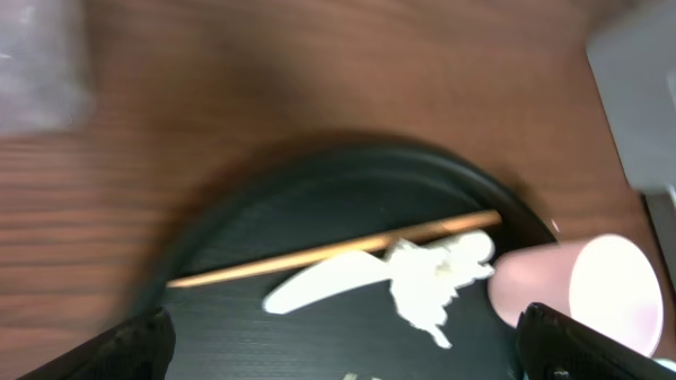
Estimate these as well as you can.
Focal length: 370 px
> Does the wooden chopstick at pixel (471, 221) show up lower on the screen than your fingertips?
no
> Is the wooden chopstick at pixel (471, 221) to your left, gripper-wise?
no
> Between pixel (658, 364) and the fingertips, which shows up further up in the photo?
the fingertips
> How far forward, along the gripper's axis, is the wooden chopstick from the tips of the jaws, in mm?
roughly 175 millimetres
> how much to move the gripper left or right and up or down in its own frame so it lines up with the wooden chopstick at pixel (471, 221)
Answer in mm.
right: 96 millimetres, then down: 71 millimetres
